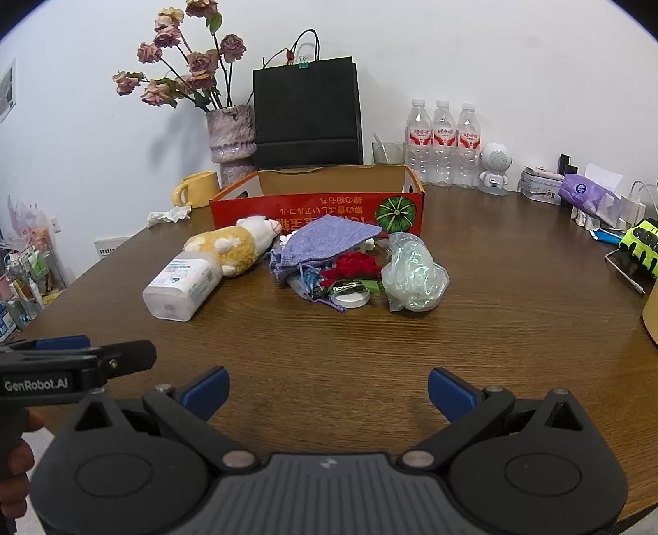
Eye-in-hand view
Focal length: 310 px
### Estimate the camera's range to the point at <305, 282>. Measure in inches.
12.6 inches

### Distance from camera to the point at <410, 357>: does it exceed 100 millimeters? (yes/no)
yes

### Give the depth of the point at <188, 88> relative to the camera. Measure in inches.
23.9 inches

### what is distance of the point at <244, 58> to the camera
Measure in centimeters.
64.0 centimeters

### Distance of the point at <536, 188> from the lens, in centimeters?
62.0 centimeters

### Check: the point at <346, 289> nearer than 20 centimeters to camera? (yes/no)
no

